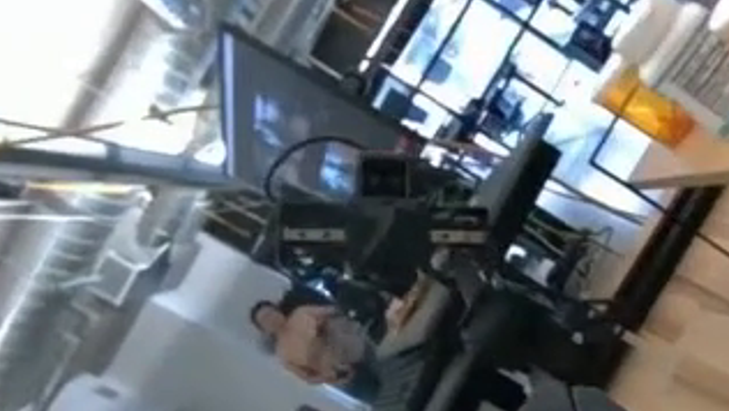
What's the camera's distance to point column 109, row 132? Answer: 4.15 m.
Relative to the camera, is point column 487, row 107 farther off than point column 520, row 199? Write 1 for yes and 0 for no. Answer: 1
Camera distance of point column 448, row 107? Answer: 4.69 m.
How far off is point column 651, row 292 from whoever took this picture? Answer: 0.76 m.
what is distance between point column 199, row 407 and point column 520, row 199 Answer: 4.04 m.
